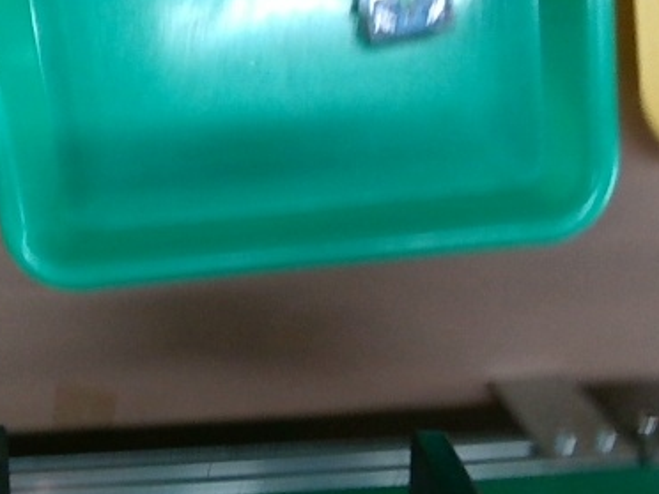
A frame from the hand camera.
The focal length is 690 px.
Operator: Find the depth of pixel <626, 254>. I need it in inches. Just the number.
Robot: 12.4
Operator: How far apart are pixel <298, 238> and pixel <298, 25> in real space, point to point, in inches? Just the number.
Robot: 3.5
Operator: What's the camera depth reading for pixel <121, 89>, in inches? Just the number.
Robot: 11.2
